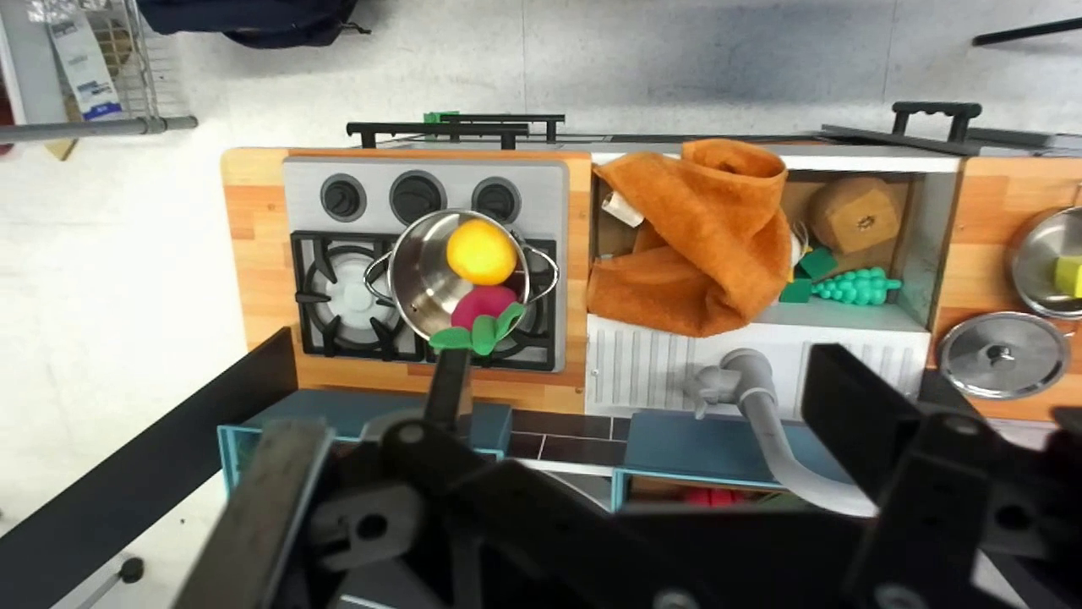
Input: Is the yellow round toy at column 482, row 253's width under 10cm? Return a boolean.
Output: true
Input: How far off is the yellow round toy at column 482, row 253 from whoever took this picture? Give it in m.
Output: 0.533
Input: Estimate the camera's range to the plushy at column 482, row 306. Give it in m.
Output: 0.549
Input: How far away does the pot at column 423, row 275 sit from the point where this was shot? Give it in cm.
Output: 58.6
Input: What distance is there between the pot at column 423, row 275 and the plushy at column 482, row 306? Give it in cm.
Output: 7.5
